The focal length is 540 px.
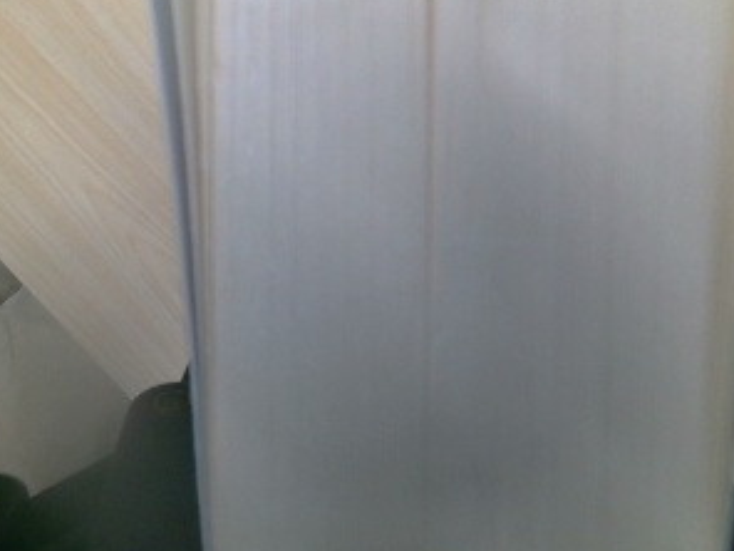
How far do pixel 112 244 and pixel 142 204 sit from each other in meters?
0.031

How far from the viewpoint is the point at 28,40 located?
1.020ft

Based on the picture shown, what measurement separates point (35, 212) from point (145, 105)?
3.76 inches

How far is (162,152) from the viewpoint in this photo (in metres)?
0.314

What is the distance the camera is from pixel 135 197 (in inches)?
12.41

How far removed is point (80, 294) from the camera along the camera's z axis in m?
0.316

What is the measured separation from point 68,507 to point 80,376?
1.204 ft

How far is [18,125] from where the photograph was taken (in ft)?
1.023

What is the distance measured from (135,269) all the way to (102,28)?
0.148 m

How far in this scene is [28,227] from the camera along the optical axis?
1.029 feet

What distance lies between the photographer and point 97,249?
1.035 feet

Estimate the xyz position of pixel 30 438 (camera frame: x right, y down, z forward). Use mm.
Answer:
(-247, 120, 368)

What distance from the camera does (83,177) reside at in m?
0.314

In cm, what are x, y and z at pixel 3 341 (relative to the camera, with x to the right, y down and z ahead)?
(-28.0, 5.1, 38.5)

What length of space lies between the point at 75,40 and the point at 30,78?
1.43 inches

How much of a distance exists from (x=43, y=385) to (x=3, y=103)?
7.88 inches

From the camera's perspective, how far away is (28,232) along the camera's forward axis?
314mm

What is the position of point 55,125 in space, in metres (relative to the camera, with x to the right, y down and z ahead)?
(-0.192, -0.093, 0.313)
